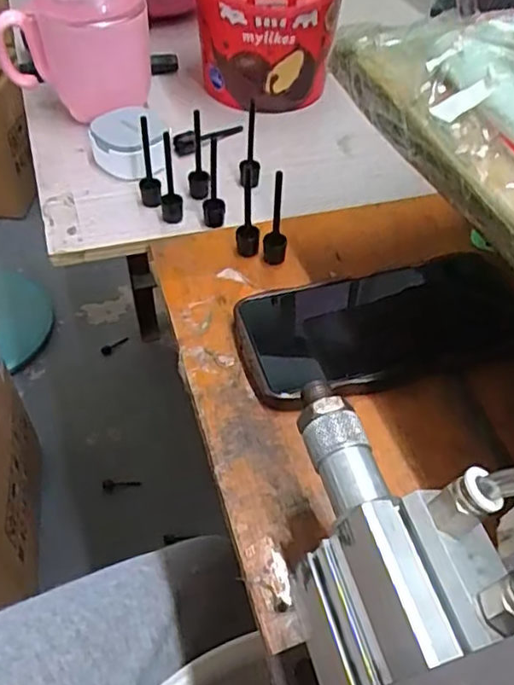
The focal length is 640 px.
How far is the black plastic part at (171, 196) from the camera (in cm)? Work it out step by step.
Edges: (168, 131), (168, 224)
Actual size ≈ 6.1 cm
Apparent size = 224 − 131 = 93 px
Distance = focal length × actual size ÷ apparent size = 640 × 6.1 ÷ 93 = 42.0 cm
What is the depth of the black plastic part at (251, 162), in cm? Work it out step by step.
Edges: (251, 101), (251, 188)
Actual size ≈ 6.1 cm
Apparent size = 188 − 101 = 87 px
Distance = focal length × actual size ÷ apparent size = 640 × 6.1 ÷ 87 = 44.9 cm
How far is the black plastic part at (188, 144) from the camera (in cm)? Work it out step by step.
Edges: (175, 153), (241, 125)
Actual size ≈ 5.7 cm
Apparent size = √((241 − 175)² + (153 − 125)²) = 72 px
Distance = focal length × actual size ÷ apparent size = 640 × 5.7 ÷ 72 = 50.7 cm
